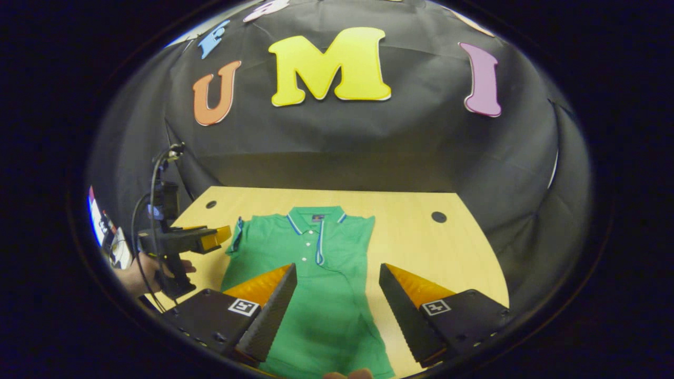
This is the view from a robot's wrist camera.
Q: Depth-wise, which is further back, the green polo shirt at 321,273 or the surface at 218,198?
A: surface at 218,198
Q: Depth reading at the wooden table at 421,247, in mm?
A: 369
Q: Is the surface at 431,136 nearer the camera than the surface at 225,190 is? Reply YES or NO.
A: YES.
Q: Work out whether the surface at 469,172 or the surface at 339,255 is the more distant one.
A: surface at 469,172
